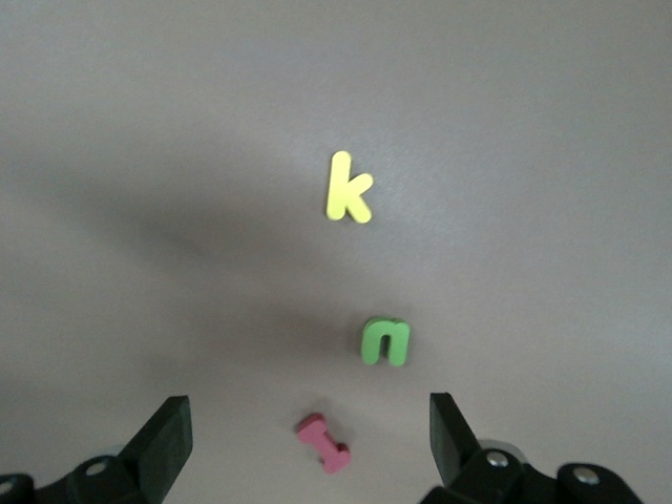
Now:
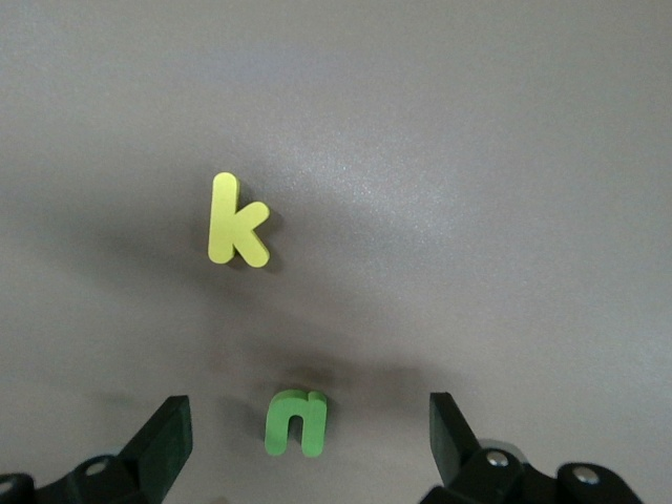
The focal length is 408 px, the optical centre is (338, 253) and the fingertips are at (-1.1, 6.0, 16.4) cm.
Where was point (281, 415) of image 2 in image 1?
[376, 333]
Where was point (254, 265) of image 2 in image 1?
[360, 221]
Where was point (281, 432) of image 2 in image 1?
[375, 346]
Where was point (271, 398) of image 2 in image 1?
[366, 322]
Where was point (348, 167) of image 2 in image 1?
[429, 149]
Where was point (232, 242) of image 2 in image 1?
[345, 203]
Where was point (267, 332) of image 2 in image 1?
[365, 273]
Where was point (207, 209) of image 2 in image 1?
[326, 178]
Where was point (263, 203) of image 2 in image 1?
[369, 174]
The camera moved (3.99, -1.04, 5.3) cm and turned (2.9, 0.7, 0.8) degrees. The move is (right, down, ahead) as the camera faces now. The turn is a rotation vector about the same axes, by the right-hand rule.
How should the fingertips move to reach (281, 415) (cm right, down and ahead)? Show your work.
Same point in image 1: (376, 333)
Lens distortion: small
Without the rotation = (376, 333) rotated by (-2.9, -0.7, -0.8) degrees = (373, 354)
Parallax in x = 373 - 281 = 92 px
Pixels from centre = 373 - 338 = 35 px
Depth = (focal length · move right - pixels from centre · move ahead) / parallax = (408 · 3.99 - 35 · 5.3) / 92 = (1627.92 - 185.5) / 92 = 1442.42 / 92 = 15.7 cm
Right of the camera = (x - centre x) · depth / focal length = (281 - 338) · 15.7 / 408 = -2.2 cm
Down from the camera = (y - centre y) · depth / focal length = (415 - 253) · 15.7 / 408 = 6.2 cm
Offset = (right, down, depth) - fingertips = (-2.2, 6.2, 15.7) - (-1.1, 6.0, 16.4) = (-1.1, 0.2, -0.7) cm
Between the fingers? yes
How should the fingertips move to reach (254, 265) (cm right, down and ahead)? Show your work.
Same point in image 1: (360, 221)
Lens distortion: small
Without the rotation = (360, 221) rotated by (-2.9, -0.7, -0.8) degrees = (355, 241)
Parallax in x = 355 - 254 = 101 px
Pixels from centre = 355 - 338 = 17 px
Depth = (focal length · move right - pixels from centre · move ahead) / parallax = (408 · 3.99 - 17 · 5.3) / 101 = (1627.92 - 90.1) / 101 = 1537.82 / 101 = 15.2 cm
Right of the camera = (x - centre x) · depth / focal length = (254 - 338) · 15.2 / 408 = -3.1 cm
Down from the camera = (y - centre y) · depth / focal length = (265 - 253) · 15.2 / 408 = 0.4 cm
Offset = (right, down, depth) - fingertips = (-3.1, 0.4, 15.2) - (-1.1, 6.0, 16.4) = (-2.0, -5.6, -1.2) cm
Between the fingers? no
